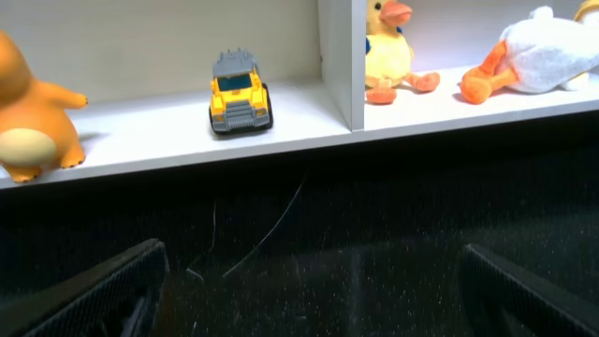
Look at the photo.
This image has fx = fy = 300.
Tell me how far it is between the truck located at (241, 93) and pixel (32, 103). 18.4 centimeters.
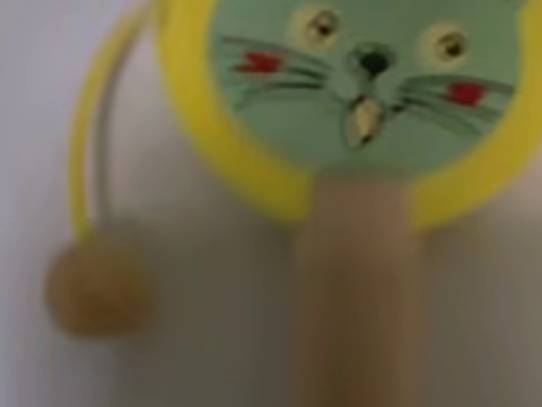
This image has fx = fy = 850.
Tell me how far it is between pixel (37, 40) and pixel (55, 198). 2.1 centimeters.
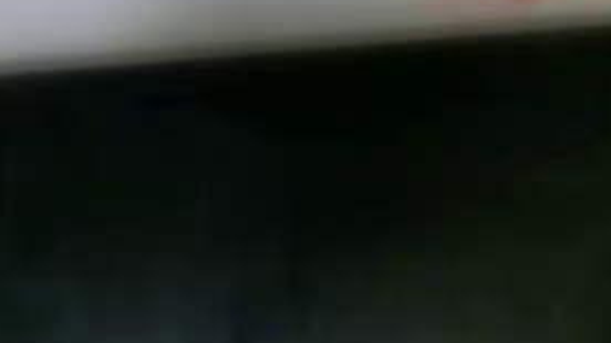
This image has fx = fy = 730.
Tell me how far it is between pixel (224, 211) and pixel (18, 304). 17.6 centimeters.
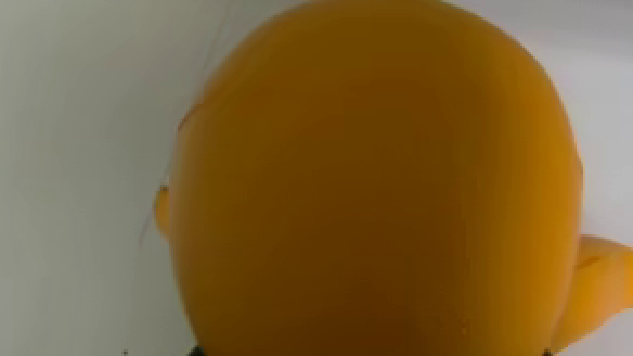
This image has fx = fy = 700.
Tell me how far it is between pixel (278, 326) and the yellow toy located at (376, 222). 1.6 centimeters.
